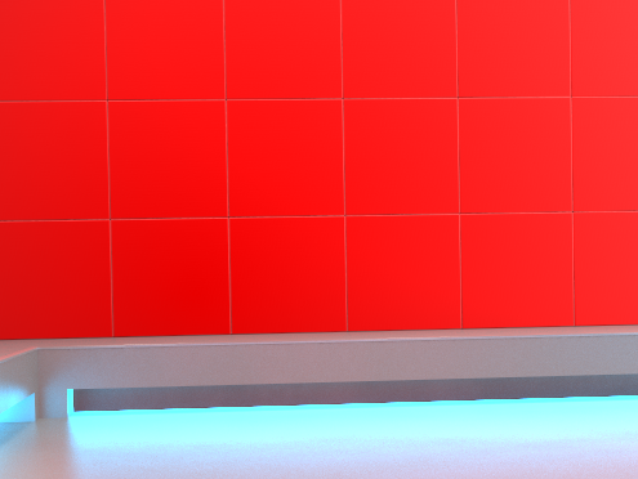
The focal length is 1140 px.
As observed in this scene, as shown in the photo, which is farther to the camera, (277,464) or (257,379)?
(257,379)

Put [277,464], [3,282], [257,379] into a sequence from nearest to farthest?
[277,464] → [257,379] → [3,282]

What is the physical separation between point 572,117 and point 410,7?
0.85 m

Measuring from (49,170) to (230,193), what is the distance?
0.76 meters

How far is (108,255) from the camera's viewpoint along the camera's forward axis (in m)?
4.81

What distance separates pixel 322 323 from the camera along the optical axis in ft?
16.1

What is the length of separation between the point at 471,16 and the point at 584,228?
1043 mm

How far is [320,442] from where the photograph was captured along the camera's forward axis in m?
3.21

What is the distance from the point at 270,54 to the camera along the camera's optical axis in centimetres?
493

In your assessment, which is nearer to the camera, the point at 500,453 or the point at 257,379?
the point at 500,453

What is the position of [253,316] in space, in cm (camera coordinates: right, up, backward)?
(-28, -33, -487)

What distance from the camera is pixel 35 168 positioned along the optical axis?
15.7ft

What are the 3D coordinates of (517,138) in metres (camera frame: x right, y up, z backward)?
(0.86, 0.43, -5.03)

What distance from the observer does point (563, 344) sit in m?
4.19

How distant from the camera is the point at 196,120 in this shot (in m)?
4.88

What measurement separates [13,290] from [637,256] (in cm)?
270

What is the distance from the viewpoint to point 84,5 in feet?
15.9

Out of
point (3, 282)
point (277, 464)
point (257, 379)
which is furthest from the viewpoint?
point (3, 282)

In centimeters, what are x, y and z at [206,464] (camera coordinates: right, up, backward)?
(-28, -56, -283)

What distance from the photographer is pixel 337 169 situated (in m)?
4.94

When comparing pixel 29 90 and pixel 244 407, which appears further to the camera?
pixel 29 90

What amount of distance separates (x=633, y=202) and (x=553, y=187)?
363 mm

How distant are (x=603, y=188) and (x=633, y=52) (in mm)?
609
